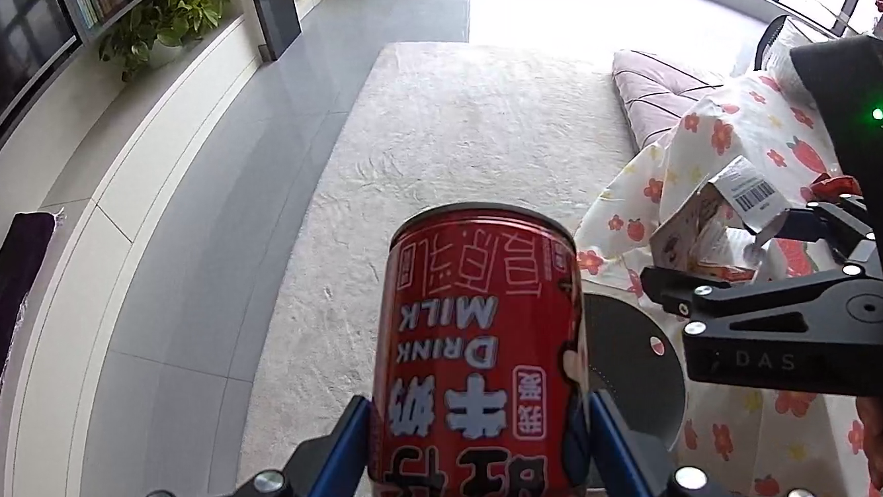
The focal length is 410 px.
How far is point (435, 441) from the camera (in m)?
0.087
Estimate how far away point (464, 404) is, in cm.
8.8
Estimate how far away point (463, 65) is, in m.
1.152
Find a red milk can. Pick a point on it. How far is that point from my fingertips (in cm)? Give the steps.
Where the fingertips would meet: pixel (479, 404), depth ≈ 13.1 cm
Red milk can: pixel (477, 379), depth ≈ 9.0 cm
Ahead = object depth - fingertip depth = 9.0 - 13.1 = -4.1 cm
Right of the fingertips ≈ 0.0 cm
Down from the fingertips ≈ -1.7 cm
Straight-line distance = sqrt(ahead^2 + right^2 + down^2) = sqrt((-4.1)^2 + 0.0^2 + (-1.7)^2) = 4.4 cm
